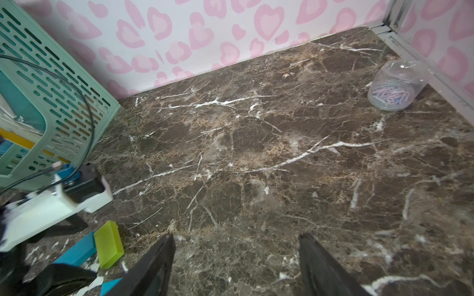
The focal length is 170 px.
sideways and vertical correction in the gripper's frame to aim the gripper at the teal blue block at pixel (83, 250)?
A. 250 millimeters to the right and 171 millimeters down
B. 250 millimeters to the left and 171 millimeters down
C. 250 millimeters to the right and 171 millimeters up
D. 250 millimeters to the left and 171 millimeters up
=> B
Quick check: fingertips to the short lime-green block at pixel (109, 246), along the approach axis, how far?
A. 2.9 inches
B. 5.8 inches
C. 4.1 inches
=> C
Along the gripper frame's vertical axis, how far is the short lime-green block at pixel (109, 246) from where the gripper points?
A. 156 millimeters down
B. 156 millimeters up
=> A
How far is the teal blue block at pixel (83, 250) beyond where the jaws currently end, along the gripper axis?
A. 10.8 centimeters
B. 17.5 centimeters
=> A
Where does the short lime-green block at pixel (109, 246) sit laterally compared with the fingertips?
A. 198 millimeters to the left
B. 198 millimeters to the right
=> A
